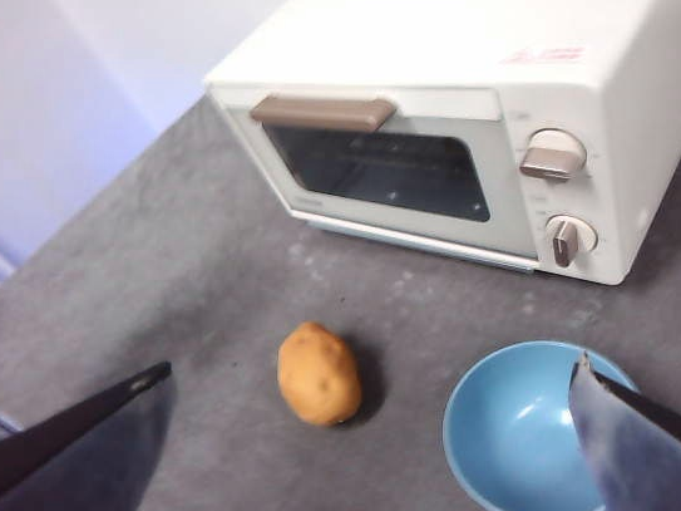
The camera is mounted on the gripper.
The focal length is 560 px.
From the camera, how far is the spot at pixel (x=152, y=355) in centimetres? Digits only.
61.3
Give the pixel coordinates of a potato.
(x=320, y=372)
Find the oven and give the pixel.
(x=467, y=119)
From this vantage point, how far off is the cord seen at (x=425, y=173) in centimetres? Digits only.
Not in the image.
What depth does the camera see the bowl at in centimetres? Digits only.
37.9
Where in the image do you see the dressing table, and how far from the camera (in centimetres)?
Not in view.
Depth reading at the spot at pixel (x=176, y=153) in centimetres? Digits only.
92.8
